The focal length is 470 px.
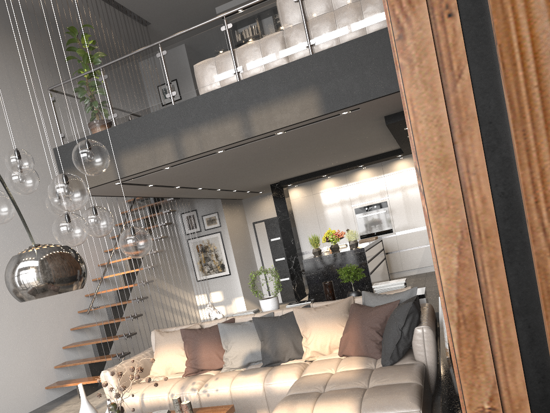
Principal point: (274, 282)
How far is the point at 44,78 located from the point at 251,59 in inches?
176

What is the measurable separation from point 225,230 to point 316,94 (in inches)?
229

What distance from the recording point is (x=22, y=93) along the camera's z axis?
715cm

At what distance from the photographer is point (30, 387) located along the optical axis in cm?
637

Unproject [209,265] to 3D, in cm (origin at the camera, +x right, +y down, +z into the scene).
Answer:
(-147, -40, 1059)

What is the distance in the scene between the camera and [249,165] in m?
6.79

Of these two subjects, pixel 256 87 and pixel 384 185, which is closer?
pixel 256 87

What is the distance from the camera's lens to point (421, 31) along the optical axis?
22.0 inches

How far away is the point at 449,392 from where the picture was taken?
2665 mm

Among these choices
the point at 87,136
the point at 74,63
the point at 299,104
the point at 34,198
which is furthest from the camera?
the point at 74,63

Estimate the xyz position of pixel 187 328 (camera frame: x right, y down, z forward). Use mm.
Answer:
(-928, 485, 4997)

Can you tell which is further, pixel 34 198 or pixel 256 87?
pixel 34 198

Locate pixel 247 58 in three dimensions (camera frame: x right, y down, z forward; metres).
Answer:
(-0.29, -2.40, 5.02)

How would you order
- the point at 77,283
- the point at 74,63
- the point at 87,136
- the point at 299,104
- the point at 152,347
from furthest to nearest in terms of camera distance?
the point at 74,63 → the point at 87,136 → the point at 152,347 → the point at 299,104 → the point at 77,283

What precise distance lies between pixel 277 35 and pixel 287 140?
3.76 feet

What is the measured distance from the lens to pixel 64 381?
21.9 ft

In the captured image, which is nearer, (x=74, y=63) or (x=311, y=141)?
(x=311, y=141)

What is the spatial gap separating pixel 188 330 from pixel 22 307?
3.01 meters

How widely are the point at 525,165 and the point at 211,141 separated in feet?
16.4

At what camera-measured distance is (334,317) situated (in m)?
4.35

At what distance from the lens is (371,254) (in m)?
7.07

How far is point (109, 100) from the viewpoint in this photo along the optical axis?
5.63 m

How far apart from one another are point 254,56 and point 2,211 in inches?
124
